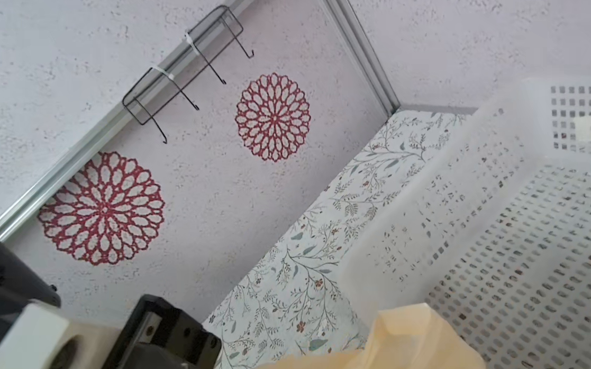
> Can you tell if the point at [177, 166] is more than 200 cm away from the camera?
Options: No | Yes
No
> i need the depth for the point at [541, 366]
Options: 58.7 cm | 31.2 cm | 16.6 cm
31.2 cm
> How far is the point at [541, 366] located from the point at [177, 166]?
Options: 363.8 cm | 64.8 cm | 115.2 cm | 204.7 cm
64.8 cm
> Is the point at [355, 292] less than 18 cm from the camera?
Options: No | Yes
No
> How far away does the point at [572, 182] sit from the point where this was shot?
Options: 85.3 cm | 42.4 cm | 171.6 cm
42.4 cm
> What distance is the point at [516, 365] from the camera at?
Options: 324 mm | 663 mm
324 mm
